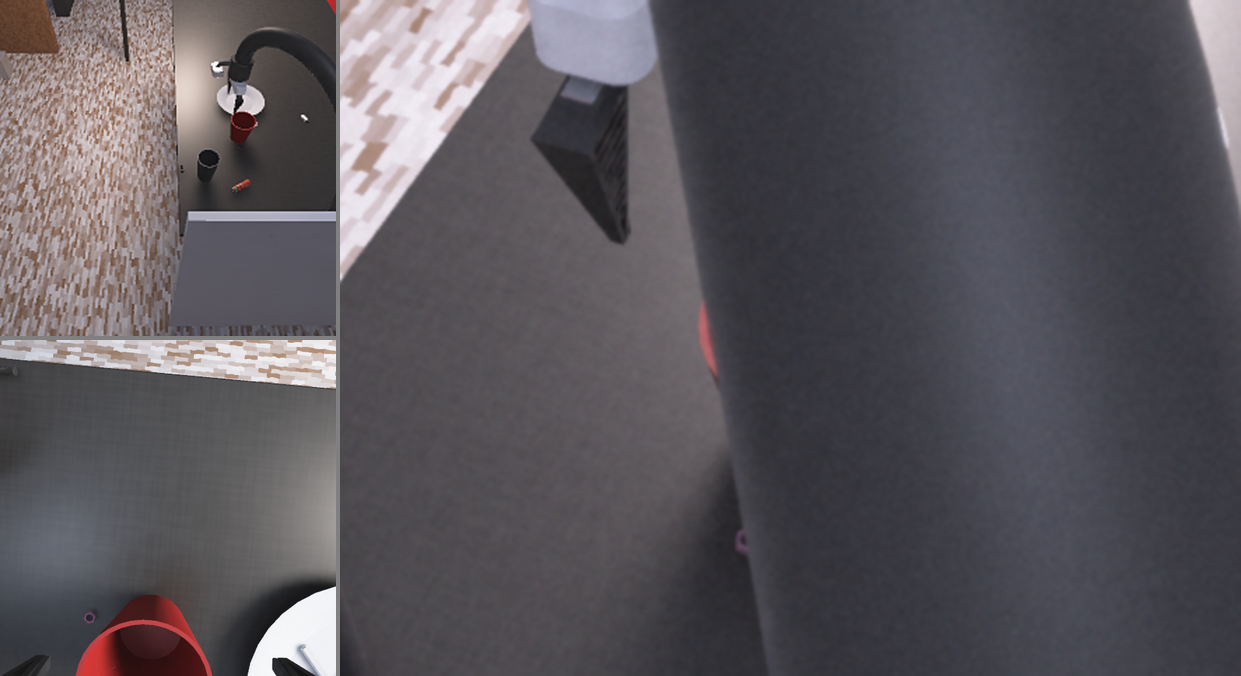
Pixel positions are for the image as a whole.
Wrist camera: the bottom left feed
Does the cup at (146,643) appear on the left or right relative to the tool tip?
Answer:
Left.
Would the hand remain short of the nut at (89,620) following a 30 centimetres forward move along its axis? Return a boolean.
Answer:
False
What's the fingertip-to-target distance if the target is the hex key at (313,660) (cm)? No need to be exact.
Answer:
22 centimetres.
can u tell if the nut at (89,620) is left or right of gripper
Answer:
Left.
